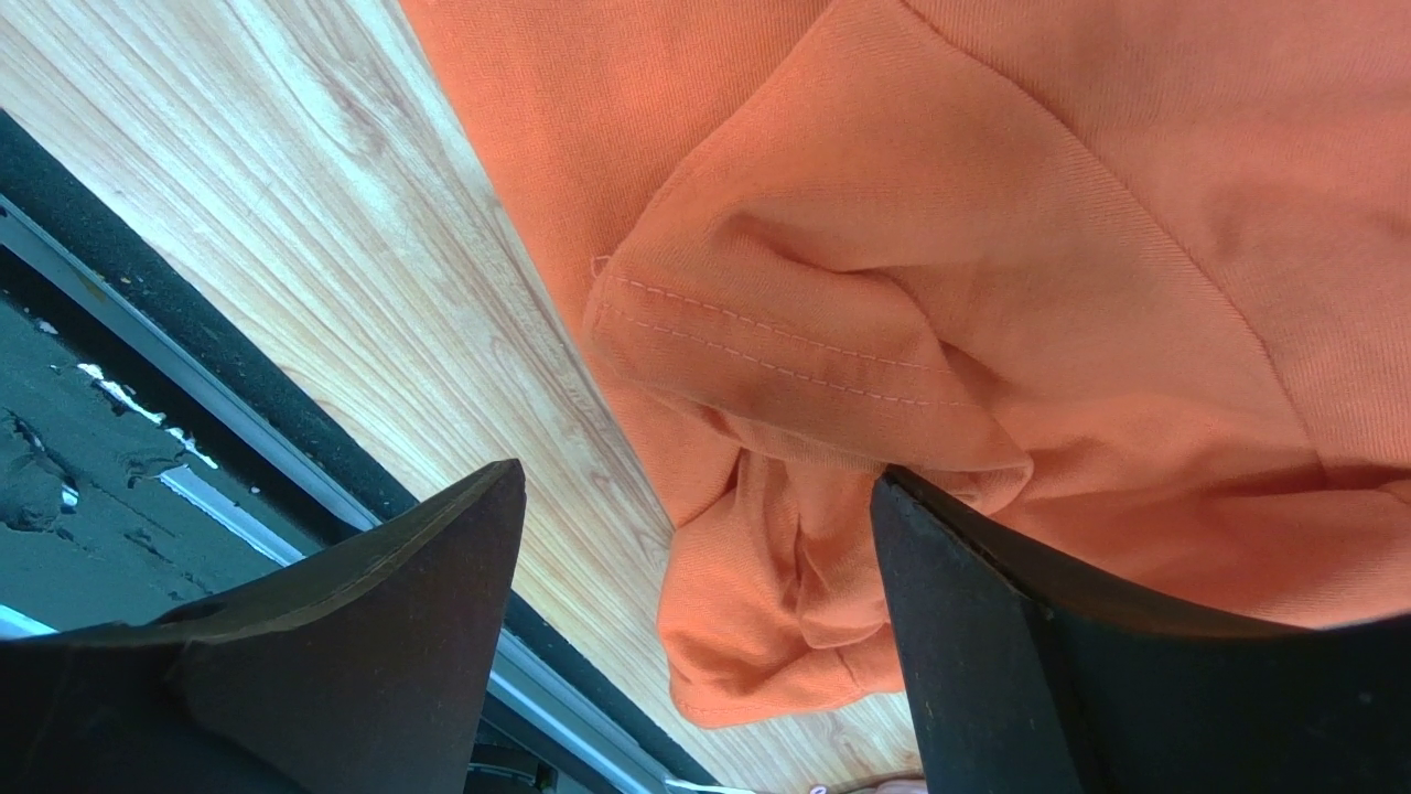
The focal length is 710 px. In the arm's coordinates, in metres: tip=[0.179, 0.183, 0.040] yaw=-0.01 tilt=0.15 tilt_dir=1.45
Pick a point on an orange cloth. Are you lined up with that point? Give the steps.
Orange cloth: at (860, 279)
Going straight down, the gripper lands at: (692, 392)
Error right in the picture ~ 0.034 m
Error up in the picture ~ 0.036 m
Picture right, in the arm's axes = (cos(yaw), sin(yaw)) = (cos(-0.01), sin(-0.01)) = (1.000, -0.010)
Picture up, in the arm's axes = (-sin(yaw), cos(yaw)) = (0.010, 1.000)
Move = error right * picture right + error up * picture up = 0.034 * (1.000, -0.010) + 0.036 * (0.010, 1.000) = (0.034, 0.036) m
New position = tip + move = (0.179, 0.183) + (0.034, 0.036) = (0.213, 0.219) m
Length of the move = sqrt(0.034**2 + 0.036**2) = 0.050 m
Lined up (within 0.02 m)? 0.050 >= 0.02, so no
